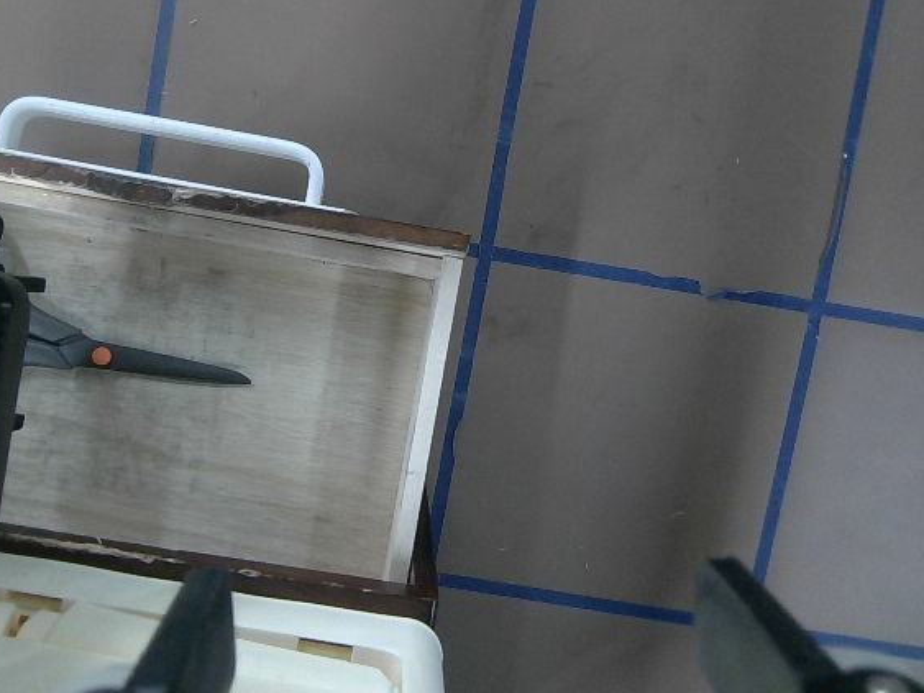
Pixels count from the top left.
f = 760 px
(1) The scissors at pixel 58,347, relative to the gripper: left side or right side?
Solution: Left, no doubt.
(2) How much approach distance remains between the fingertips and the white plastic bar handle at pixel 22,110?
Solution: I'd say 23.1 centimeters.
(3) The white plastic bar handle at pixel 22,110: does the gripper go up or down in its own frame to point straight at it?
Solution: Shift up.
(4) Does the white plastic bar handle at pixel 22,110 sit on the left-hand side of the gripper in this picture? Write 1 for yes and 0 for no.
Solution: 1
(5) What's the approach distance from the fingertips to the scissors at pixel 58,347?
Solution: 24.7 centimeters along the approach axis.
